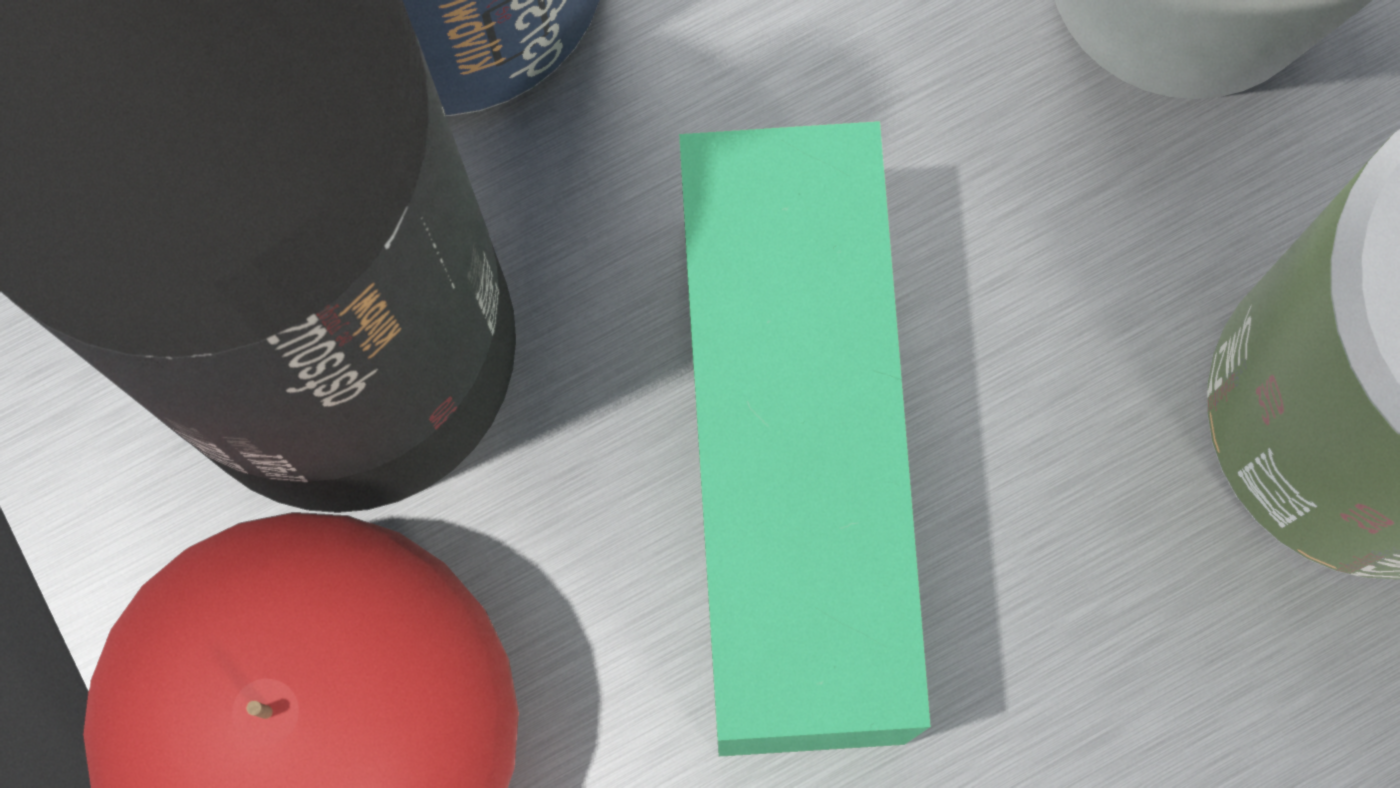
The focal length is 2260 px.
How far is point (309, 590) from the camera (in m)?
0.41
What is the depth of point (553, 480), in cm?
48.7
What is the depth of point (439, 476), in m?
0.48
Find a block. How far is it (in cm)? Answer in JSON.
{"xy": [802, 441], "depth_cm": 42.7}
